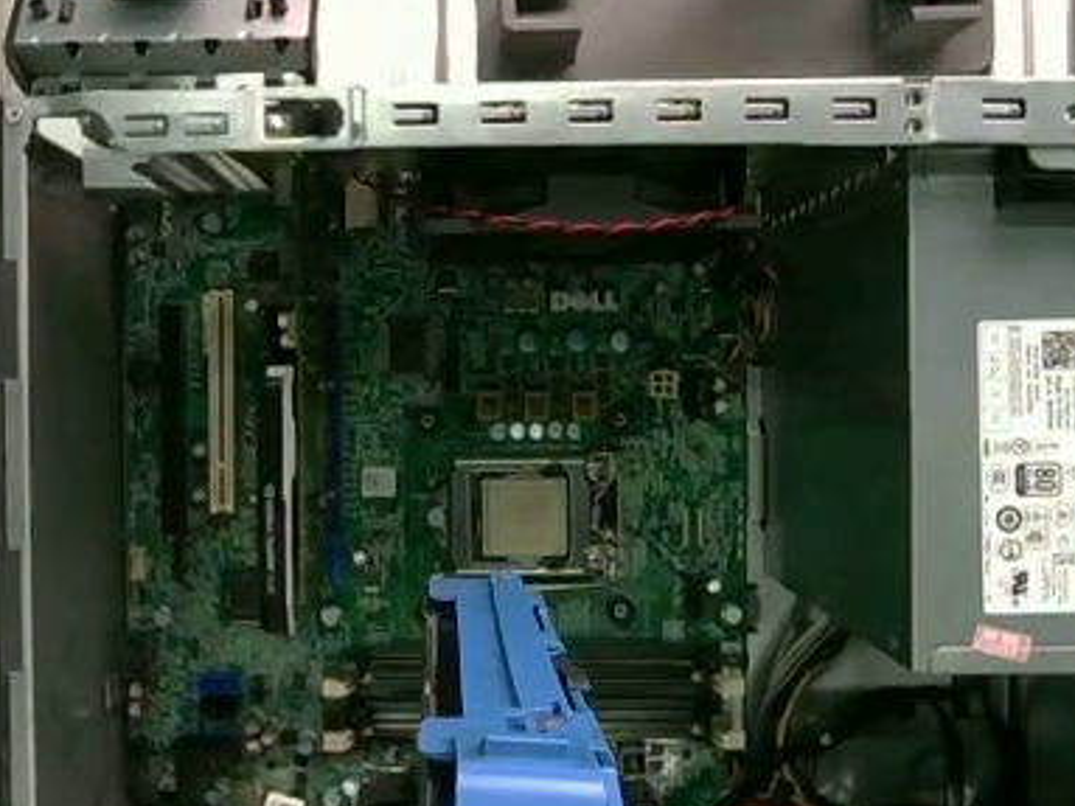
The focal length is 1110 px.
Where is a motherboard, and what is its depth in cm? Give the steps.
Position in the image: (377, 400)
Endpoints: (126, 513), (744, 509)
Size in the image = sqrt((744 - 126)^2 + (513 - 509)^2) = 618 px
True size: about 24.2 cm
Distance from the camera = focal length * true size / size in the image = 1110 * 24.2 / 618 = 43.5 cm
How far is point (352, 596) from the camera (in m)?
0.434
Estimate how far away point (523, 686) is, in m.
0.176
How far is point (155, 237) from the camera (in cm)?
43.6
